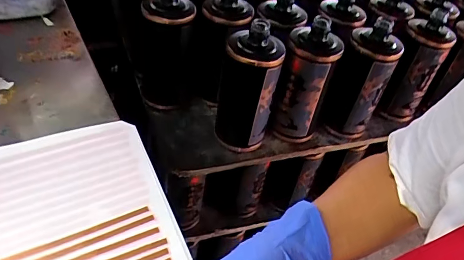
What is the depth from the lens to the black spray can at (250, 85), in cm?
59.0
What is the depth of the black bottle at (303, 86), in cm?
62.1
